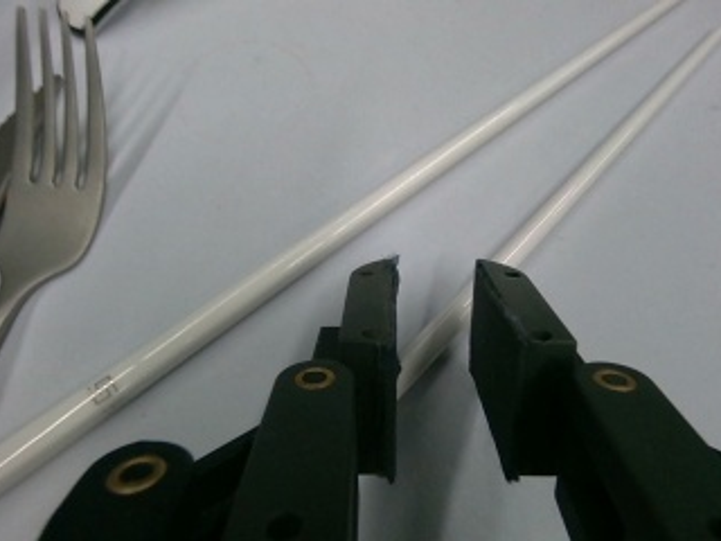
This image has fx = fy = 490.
What's the depth of the fork at (50,213) in this frame? Use cm. Leave out the unit.

12.8

What's the z-distance of the point at (192,346) from the camera? Use cm. Leave out the unit.

11.6

Distance of the fork at (50,213) relative to the point at (165,41)? Use cm. Leave out the unit.

6.3

At what distance from the camera does the point at (221,298) appear? Use cm. Leave out the unit.

12.0

What's the distance from my viewpoint to the point at (282,84)? Use cm. Leave out the unit.

14.6

How much distance lies between the point at (282,84) and the point at (221,298), point to point? Use cm. Leave out the unit.

6.8

